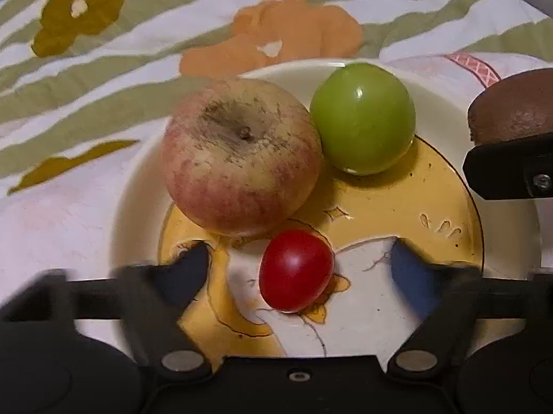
If the red apple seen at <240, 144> and the red tomato seen at <296, 266> were moved into a crowded drawer, which would need the larger clear patch, the red apple or the red tomato seen at <296, 266>? Return JSON. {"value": "the red apple"}
Suppose a drawer is sized exactly for the red tomato seen at <296, 266>. Could the red apple go in it? Return JSON. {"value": "no"}
